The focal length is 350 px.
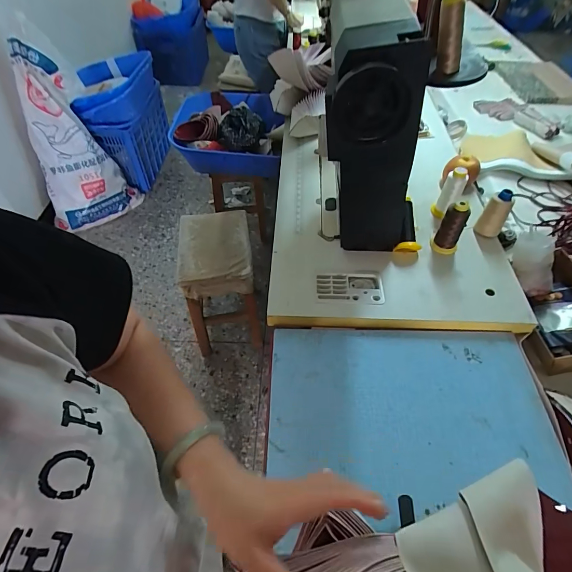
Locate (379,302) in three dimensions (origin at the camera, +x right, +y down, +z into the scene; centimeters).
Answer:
(19.8, 3.5, 74.5)

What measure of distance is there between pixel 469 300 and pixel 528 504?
1.763 ft

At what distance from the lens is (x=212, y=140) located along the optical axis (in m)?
1.47

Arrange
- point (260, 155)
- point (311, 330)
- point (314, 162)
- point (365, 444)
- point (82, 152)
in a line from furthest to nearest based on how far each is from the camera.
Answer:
point (82, 152) > point (260, 155) > point (314, 162) > point (311, 330) > point (365, 444)

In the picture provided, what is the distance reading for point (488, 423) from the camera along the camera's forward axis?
2.021ft

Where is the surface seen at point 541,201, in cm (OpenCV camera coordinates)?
(80.8, -26.8, 111.2)

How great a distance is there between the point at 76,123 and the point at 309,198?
1.52 meters

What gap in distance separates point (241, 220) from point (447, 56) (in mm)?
812

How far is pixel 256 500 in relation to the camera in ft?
0.97

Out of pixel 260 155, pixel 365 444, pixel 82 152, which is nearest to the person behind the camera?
pixel 365 444

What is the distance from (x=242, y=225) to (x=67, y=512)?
1.13 meters

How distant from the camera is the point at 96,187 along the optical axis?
6.191ft

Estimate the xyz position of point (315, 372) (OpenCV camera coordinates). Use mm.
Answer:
(57, 167, 675)

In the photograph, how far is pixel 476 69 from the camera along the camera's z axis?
23.54 inches

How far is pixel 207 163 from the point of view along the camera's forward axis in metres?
1.41

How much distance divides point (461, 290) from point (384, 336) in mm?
204

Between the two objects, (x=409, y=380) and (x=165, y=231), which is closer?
(x=409, y=380)

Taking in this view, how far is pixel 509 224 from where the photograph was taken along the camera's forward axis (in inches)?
40.86

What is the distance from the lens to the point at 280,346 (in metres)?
0.70

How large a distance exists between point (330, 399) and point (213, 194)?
1797 mm

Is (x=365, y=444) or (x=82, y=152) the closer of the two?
(x=365, y=444)

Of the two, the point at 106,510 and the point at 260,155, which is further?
the point at 260,155

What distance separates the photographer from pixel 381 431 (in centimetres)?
60.8
